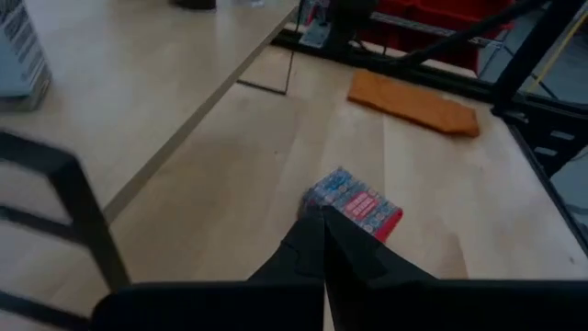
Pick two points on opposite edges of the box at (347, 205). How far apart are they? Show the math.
True size ≈ 8.2 cm
Endpoints: (316, 184), (389, 234)
Size in pixels = √((389 - 316)² + (234 - 184)²) = 88 px
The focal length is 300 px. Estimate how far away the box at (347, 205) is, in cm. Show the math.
Distance from the camera = focal length × true size / size in pixels = 300 × 8.2 / 88 = 28.0 cm
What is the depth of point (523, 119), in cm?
60.9
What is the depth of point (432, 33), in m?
1.646
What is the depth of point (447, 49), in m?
0.582
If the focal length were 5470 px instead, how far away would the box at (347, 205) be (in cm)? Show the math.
Distance from the camera = focal length × true size / size in pixels = 5470 × 8.2 / 88 = 509.7 cm
